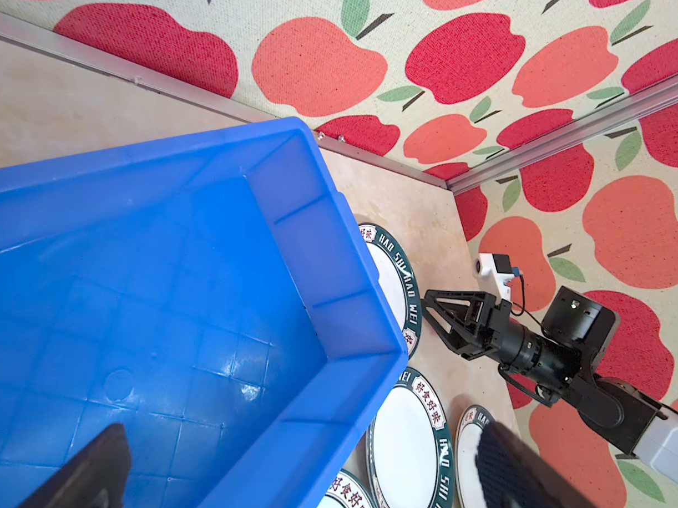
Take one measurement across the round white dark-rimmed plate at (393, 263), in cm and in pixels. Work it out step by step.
Real size ≈ 16.6 cm
Edge pixels: (377, 225), (419, 338)
Size in pixels = √((419 - 377)² + (338 - 225)²) = 121 px
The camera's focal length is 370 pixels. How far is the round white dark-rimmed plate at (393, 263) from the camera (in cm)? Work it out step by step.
Distance from the camera = focal length × real size / size in pixels = 370 × 16.6 / 121 = 50.8 cm
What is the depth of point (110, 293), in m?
0.275
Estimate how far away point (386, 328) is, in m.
0.356
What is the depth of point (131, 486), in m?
0.248
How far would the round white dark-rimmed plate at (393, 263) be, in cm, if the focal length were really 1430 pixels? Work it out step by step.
Distance from the camera = focal length × real size / size in pixels = 1430 × 16.6 / 121 = 196.2 cm
